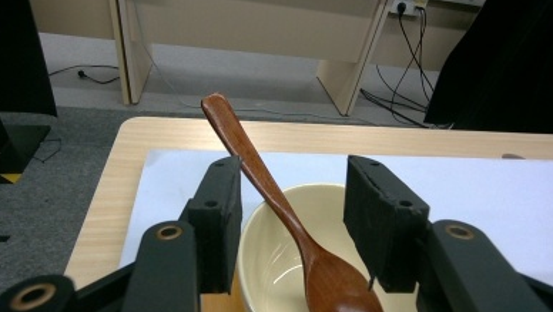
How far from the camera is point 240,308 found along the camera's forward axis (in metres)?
0.199

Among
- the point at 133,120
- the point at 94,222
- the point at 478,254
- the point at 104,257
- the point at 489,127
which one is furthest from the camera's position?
the point at 489,127

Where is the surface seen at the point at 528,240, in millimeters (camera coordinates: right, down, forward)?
(242, 81, 301)

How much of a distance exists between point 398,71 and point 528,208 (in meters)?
2.004

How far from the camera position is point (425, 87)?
1765 millimetres

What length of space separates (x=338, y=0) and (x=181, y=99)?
3.141ft

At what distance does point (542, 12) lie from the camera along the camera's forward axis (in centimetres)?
116.2

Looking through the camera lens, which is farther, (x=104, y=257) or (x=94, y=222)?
(x=94, y=222)

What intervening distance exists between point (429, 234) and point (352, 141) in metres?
0.363

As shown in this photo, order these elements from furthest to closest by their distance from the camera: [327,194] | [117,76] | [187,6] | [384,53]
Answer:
[117,76] > [384,53] > [187,6] > [327,194]

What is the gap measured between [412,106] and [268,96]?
98.3cm

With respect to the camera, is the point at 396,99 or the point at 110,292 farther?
the point at 396,99

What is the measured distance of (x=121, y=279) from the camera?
0.207 ft

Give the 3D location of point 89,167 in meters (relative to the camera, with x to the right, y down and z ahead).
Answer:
(-0.730, 0.044, 1.178)

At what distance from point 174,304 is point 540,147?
24.98 inches

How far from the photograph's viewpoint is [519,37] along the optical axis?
4.070ft

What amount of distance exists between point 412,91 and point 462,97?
2.014 feet

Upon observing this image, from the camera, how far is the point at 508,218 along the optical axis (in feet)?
1.056

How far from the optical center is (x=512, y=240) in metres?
0.298

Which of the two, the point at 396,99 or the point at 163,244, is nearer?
the point at 163,244

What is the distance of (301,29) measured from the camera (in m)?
1.500

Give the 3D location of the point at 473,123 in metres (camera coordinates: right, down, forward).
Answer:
(0.933, -0.155, 1.478)

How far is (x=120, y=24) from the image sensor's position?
4.392 ft
